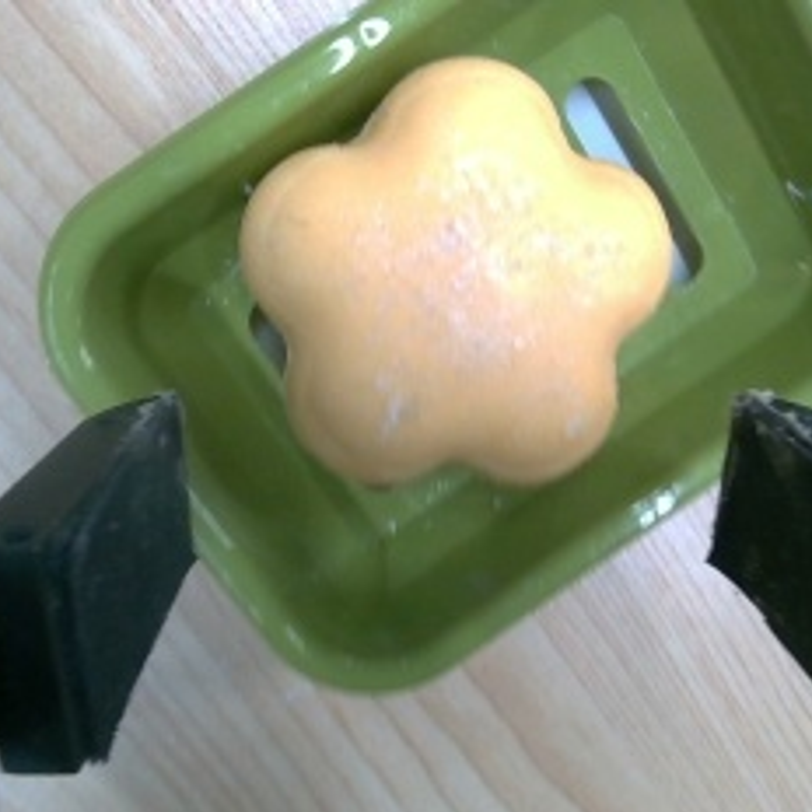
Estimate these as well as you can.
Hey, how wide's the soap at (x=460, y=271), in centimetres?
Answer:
Looks like 5.2 centimetres.
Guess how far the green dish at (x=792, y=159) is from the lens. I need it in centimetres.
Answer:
It's 12.1 centimetres away.
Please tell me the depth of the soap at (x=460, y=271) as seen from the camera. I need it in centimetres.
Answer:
Somewhere near 8.4 centimetres.
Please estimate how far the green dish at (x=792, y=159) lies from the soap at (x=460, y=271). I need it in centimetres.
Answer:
Looks like 7.1 centimetres.
